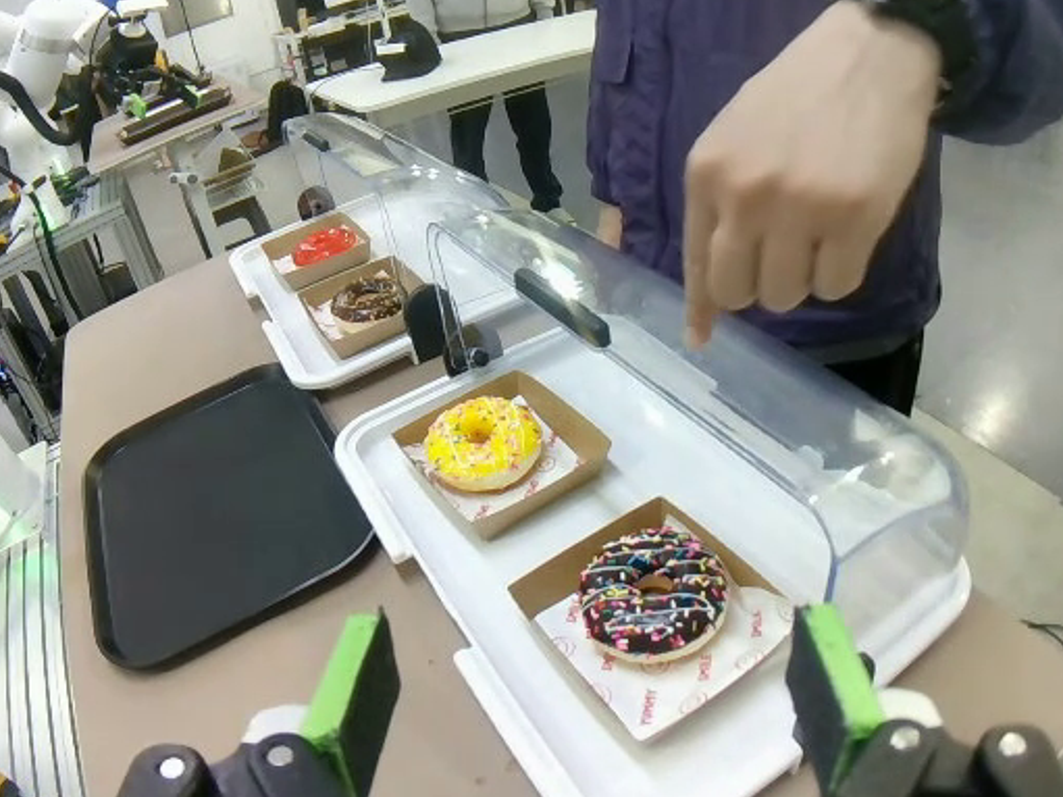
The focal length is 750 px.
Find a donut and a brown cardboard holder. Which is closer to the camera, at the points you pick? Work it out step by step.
Donut: at (656, 589), depth ~ 44.3 cm
Brown cardboard holder: at (558, 417), depth ~ 62.6 cm
Compare the depths: 44.3 < 62.6
Answer: donut
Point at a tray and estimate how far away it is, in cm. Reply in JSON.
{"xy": [606, 783], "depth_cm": 38.5}
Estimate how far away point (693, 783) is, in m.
0.377
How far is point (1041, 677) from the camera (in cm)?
38.3
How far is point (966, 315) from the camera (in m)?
2.016
